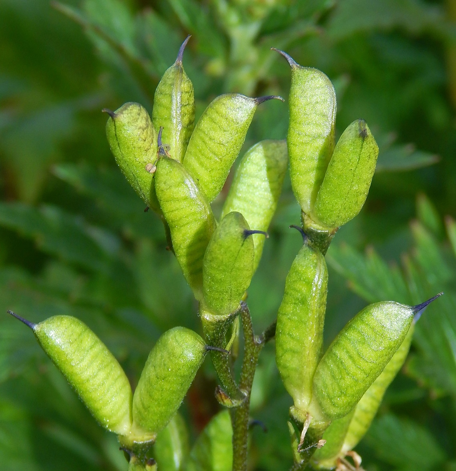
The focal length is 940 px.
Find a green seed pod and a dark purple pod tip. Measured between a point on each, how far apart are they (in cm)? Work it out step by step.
Green seed pod: at (302, 325), depth ≈ 8.0 cm
Dark purple pod tip: at (181, 51), depth ≈ 8.3 cm
Gap in the image plane ≈ 2.6 cm
Depth gap = 8.3 − 8.0 = 0.3 cm
Distance = √(gap in the image plane² + depth gap²) = √(2.6² + 0.3²) = 2.6 cm
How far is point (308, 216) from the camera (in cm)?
8.4
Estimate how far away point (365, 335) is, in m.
0.078
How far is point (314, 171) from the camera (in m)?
0.083
